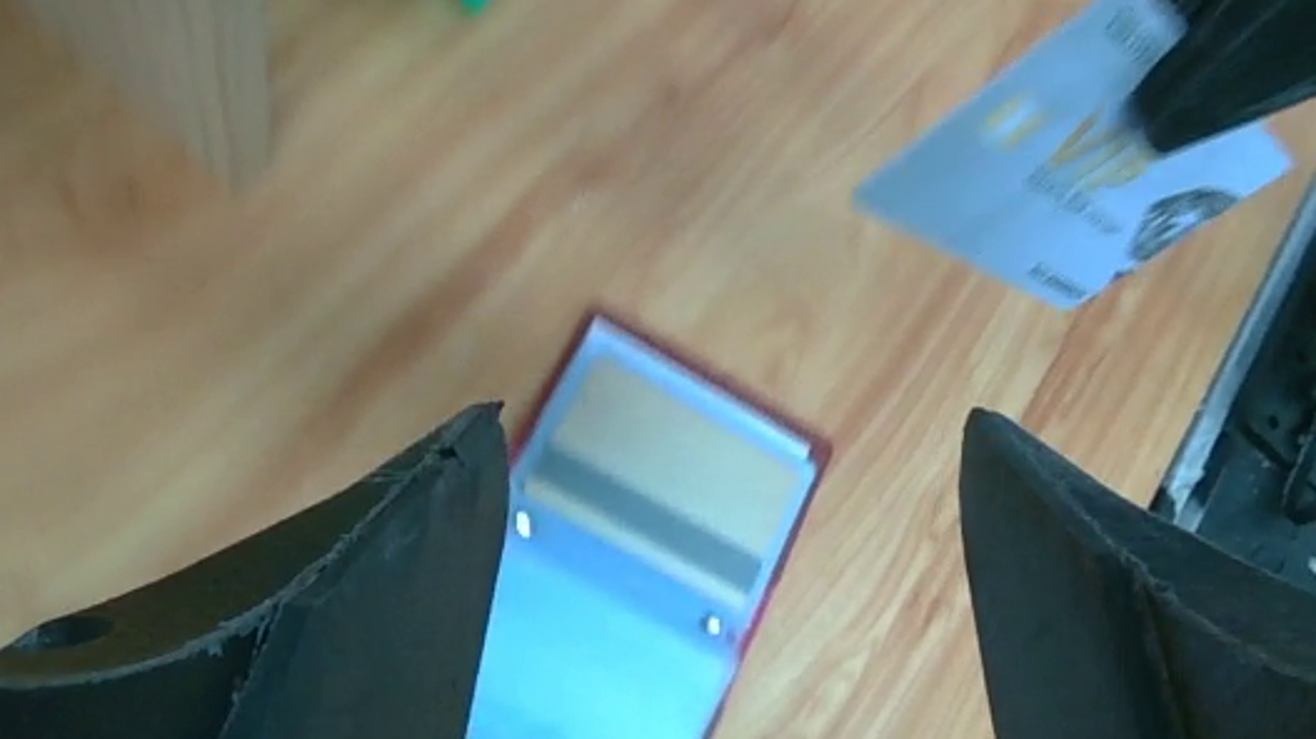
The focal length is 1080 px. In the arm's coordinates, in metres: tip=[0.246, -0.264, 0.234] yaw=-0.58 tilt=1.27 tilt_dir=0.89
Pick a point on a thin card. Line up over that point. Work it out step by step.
Thin card: pixel (1020, 188)
Where the gripper would land: (511, 590)
Offset right in the image ≈ 0.048 m
Offset up in the image ≈ 0.045 m
Image right, in the arm's axes = (cos(yaw), sin(yaw)) = (cos(-0.58), sin(-0.58)) = (0.836, -0.548)
Image up, in the arm's axes = (-sin(yaw), cos(yaw)) = (0.548, 0.836)
Move = offset right · image right + offset up · image up = 0.048 · (0.836, -0.548) + 0.045 · (0.548, 0.836) = (0.065, 0.011) m
New position = tip + move = (0.246, -0.264) + (0.065, 0.011) = (0.311, -0.253) m
Distance to move = √(0.065² + 0.011²) = 0.066 m
Lined up to begin with (within 0.02 m)? 0.066 ≥ 0.02, so no
